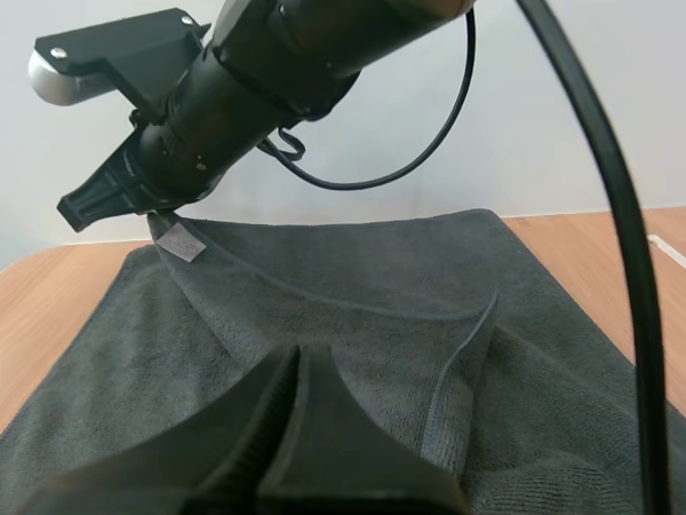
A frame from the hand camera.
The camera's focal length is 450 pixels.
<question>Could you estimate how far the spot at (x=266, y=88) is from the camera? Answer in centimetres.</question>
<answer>22 cm</answer>
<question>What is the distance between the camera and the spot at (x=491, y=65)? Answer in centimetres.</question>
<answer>41 cm</answer>
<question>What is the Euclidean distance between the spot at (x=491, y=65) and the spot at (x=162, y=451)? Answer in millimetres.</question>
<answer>432 mm</answer>
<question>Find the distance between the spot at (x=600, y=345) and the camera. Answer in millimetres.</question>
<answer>302 mm</answer>
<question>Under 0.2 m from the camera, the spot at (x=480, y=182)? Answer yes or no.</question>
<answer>No</answer>
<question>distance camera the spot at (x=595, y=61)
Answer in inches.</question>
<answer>16 in</answer>
